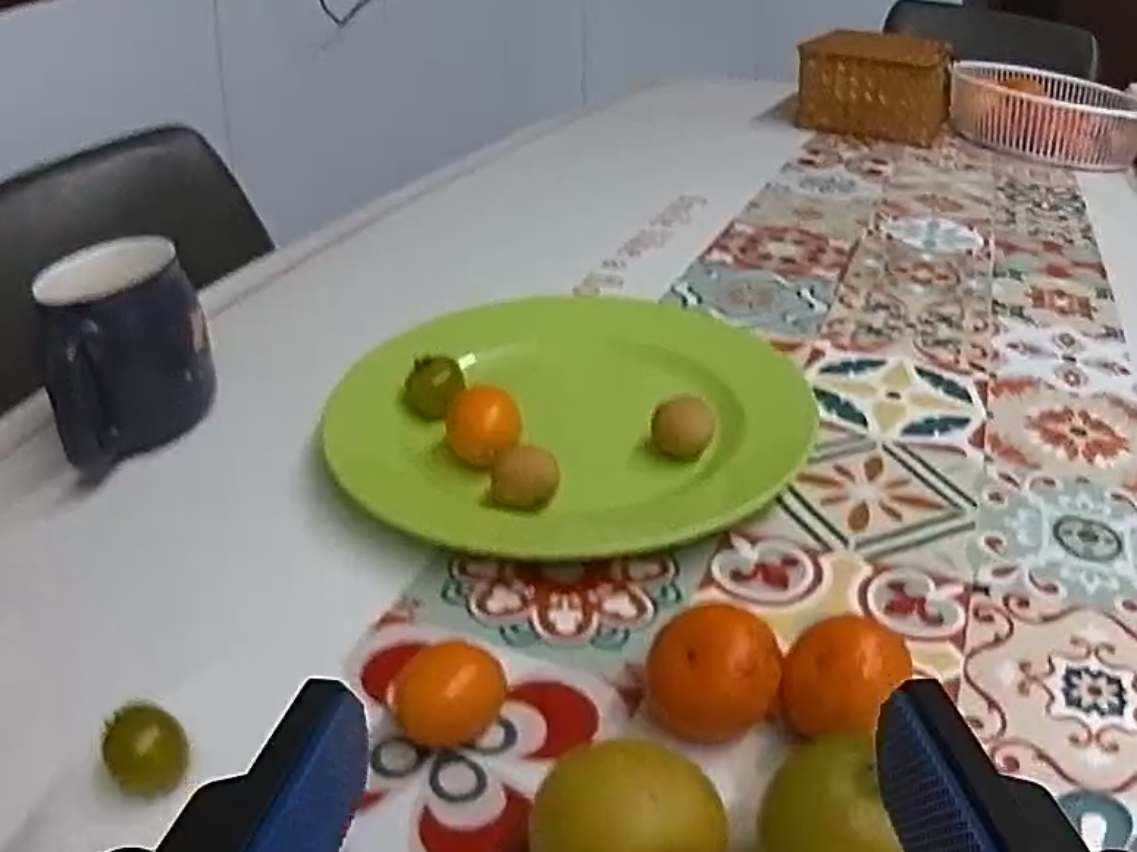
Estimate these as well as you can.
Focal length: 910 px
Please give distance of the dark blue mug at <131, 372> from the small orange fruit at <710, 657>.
12 in.
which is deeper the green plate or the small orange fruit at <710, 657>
The green plate.
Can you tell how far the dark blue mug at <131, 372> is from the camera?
15 in.
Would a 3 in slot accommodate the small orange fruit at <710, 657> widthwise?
Yes.
